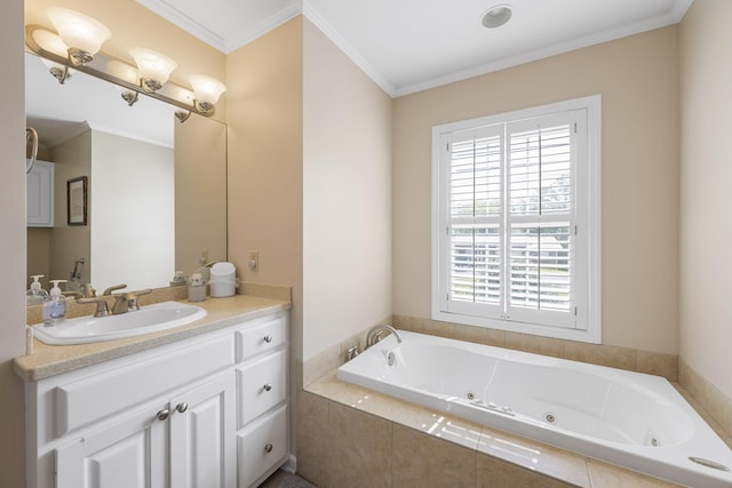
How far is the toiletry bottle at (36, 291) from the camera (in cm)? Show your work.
Endpoints: (36, 274), (36, 304)
Physical span ≈ 12.7 cm
Span in the image = 304 - 274 = 30 px
Focal length ≈ 300 px
Distance from the camera = focal length · physical span / span in the image = 300 · 12.7 / 30 = 127.0 cm
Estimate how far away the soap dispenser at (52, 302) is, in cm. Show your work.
Endpoints: (54, 280), (53, 325)
Physical span ≈ 18.8 cm
Span in the image = √((54 - 53)² + (325 - 280)²) = 45 px
Distance from the camera = focal length · physical span / span in the image = 300 · 18.8 / 45 = 125.3 cm
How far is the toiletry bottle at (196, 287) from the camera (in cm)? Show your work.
Endpoints: (196, 272), (196, 302)
Physical span ≈ 16.8 cm
Span in the image = 302 - 272 = 30 px
Distance from the camera = focal length · physical span / span in the image = 300 · 16.8 / 30 = 168.0 cm
